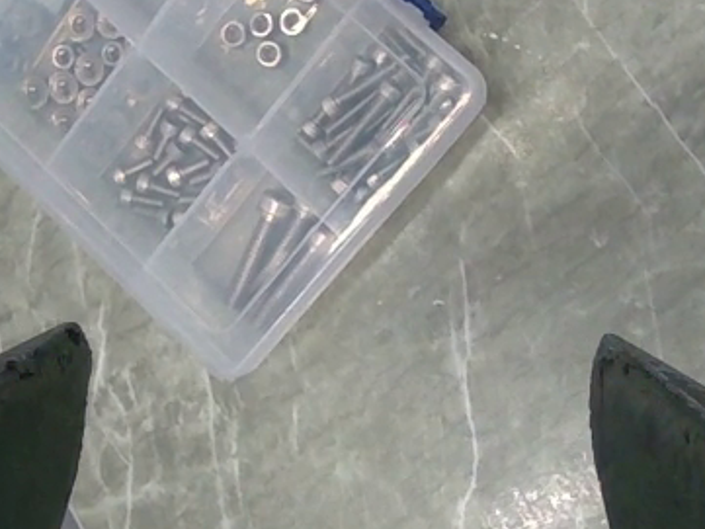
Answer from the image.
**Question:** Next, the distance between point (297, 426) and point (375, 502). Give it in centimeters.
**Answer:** distance from point (297, 426) to point (375, 502) is roughly 4.2 cm

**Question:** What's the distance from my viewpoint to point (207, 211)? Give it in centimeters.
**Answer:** In this image, the depth of point (207, 211) is roughly 28.6 cm.

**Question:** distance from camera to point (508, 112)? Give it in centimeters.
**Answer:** The distance from the camera to point (508, 112) is 29.5 cm.

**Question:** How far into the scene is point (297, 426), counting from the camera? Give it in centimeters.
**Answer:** The estimated depth of point (297, 426) from the camera is 33.3 cm.

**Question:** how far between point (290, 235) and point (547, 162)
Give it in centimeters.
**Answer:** As the crow flies, point (290, 235) to point (547, 162) is 9.3 cm.

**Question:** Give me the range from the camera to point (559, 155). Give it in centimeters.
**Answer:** In camera coordinates, point (559, 155) has a depth of 29.2 cm.

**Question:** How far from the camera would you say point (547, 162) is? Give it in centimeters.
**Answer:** From the viewpoint of this photo, point (547, 162) is 29.3 cm away.

